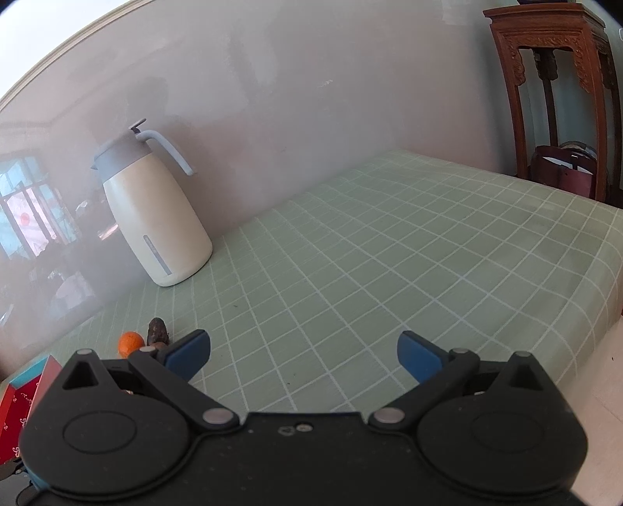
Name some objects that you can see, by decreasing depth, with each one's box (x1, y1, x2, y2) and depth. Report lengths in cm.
1. white thermos jug: [92, 119, 213, 286]; 39.8 cm
2. orange fruit: [118, 331, 145, 358]; 30.8 cm
3. dark brown vegetable: [147, 317, 169, 345]; 30.8 cm

